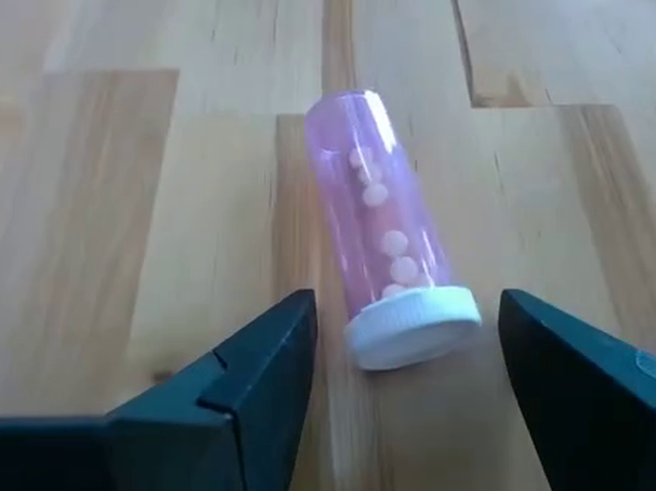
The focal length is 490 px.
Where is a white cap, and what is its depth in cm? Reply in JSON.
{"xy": [413, 324], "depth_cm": 9.4}
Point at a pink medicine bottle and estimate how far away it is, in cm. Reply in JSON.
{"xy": [376, 193], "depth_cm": 11.7}
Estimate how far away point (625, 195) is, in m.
0.13
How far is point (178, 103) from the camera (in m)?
0.14
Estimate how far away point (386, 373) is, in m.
0.11
